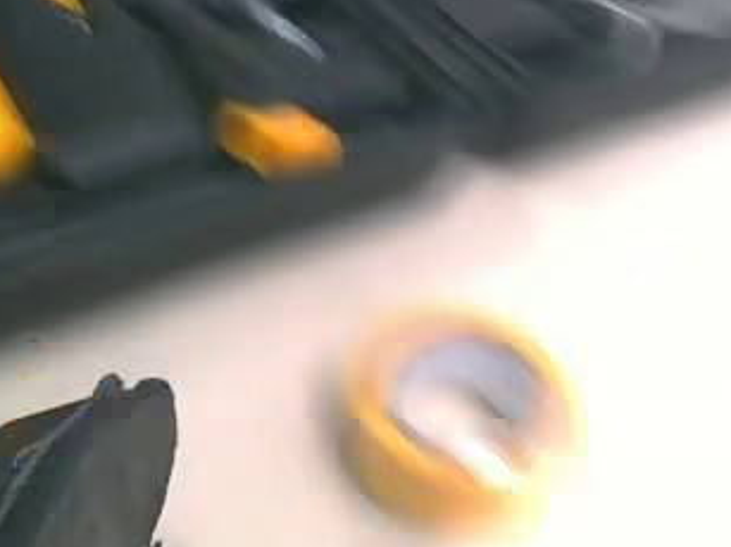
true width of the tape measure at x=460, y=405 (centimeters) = 5
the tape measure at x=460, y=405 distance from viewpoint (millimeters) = 201
